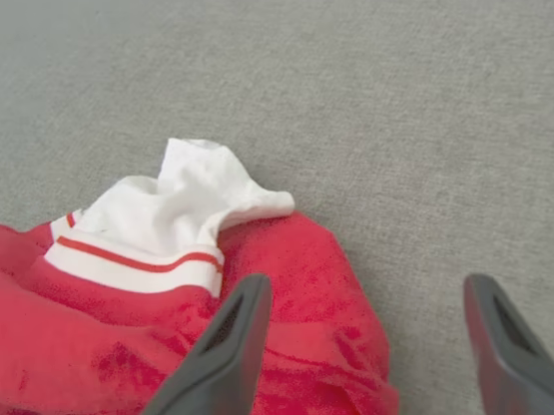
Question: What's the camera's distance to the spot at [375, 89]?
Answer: 0.26 m

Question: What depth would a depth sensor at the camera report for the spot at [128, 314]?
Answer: 0.18 m

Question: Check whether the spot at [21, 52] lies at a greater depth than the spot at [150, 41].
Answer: yes

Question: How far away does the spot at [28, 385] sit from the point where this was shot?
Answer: 0.18 m

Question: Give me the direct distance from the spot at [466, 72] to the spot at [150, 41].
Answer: 0.23 m

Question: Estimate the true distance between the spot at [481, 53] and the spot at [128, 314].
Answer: 0.21 m

